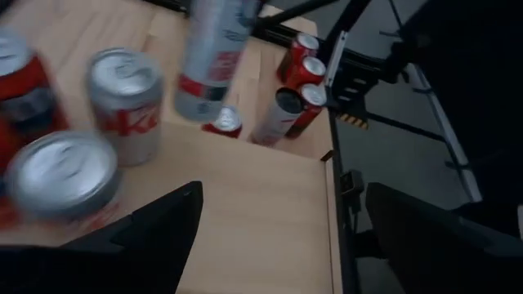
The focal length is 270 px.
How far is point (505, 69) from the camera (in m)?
1.99
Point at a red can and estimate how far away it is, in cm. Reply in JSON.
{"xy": [306, 45], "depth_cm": 59.7}
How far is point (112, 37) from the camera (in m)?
0.57
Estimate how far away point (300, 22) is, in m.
0.85
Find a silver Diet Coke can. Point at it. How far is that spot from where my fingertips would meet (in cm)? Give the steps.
Where the fingertips would meet: pixel (287, 195), depth ≈ 11.0 cm
Silver Diet Coke can: pixel (286, 109), depth ≈ 43.4 cm
Forward = object depth - fingertip depth = 43.4 - 11.0 = 32.4 cm
Right of the fingertips ≈ 2.8 cm
Down from the fingertips ≈ -8.5 cm
Distance = √(forward² + right² + down²) = √(32.4² + 2.8² + (-8.5)²) = 33.6 cm
